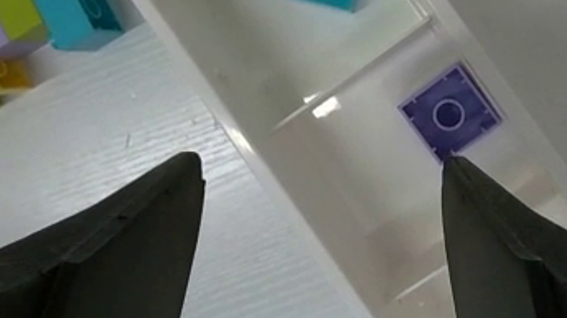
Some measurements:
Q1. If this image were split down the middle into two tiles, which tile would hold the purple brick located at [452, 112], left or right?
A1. Right.

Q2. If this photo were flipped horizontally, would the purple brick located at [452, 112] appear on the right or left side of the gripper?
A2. Left.

